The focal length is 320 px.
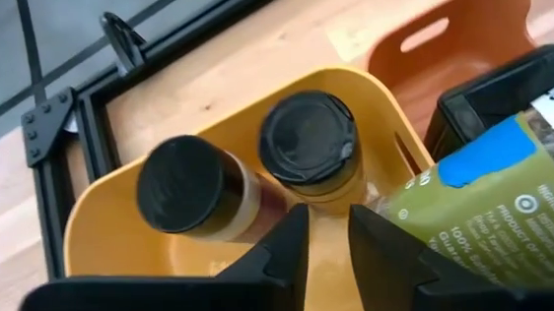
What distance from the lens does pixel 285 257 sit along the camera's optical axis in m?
0.067

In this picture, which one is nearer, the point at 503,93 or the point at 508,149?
the point at 508,149

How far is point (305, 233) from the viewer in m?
0.081

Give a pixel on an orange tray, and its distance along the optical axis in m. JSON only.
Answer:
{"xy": [456, 43], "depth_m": 0.218}

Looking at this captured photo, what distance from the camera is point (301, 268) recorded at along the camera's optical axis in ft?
0.232

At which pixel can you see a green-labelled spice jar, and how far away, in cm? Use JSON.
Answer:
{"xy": [485, 197], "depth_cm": 7.5}

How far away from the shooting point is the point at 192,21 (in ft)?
1.009

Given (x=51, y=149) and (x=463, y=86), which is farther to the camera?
(x=51, y=149)

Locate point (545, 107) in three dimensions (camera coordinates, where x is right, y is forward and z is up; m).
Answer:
(0.065, 0.073, 0.012)

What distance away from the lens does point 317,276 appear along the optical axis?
21.2cm

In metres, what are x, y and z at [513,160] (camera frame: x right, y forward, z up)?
(0.056, 0.073, -0.001)

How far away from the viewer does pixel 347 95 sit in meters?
0.184

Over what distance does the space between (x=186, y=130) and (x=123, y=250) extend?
11.5 centimetres

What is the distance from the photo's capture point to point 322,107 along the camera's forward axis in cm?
13.9

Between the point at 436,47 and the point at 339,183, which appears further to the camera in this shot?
the point at 436,47

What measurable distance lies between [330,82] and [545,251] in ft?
0.429

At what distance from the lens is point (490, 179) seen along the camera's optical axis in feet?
0.247

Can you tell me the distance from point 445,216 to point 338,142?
0.058m

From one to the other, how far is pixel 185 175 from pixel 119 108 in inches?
8.79
